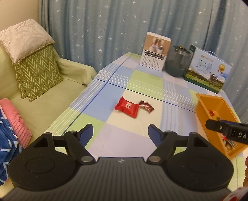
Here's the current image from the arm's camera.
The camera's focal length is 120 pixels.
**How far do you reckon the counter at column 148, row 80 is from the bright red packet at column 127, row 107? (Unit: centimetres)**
approximately 23.1cm

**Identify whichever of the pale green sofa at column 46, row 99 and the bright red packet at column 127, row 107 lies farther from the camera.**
the pale green sofa

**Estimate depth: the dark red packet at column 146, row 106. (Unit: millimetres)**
approximately 358mm

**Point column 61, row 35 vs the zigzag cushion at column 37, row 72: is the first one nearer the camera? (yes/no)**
no

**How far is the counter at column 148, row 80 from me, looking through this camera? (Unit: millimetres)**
approximately 506mm

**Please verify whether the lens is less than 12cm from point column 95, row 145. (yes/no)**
no

